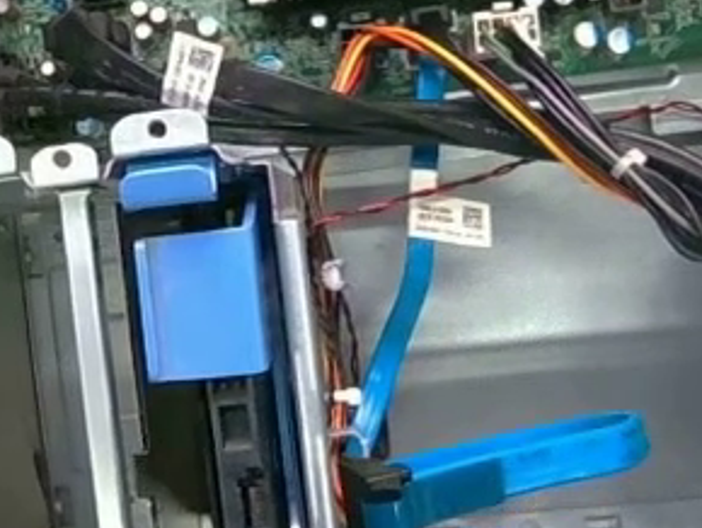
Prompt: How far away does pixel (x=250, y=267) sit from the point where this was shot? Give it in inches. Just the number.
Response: 6.7

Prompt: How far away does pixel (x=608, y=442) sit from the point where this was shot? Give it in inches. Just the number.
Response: 7.9

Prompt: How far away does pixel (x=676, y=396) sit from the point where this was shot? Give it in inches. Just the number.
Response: 13.0

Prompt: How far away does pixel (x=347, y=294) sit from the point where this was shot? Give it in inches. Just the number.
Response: 12.9

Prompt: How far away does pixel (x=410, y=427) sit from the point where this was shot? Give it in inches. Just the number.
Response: 13.1

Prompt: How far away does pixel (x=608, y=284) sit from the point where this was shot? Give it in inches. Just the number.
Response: 13.0

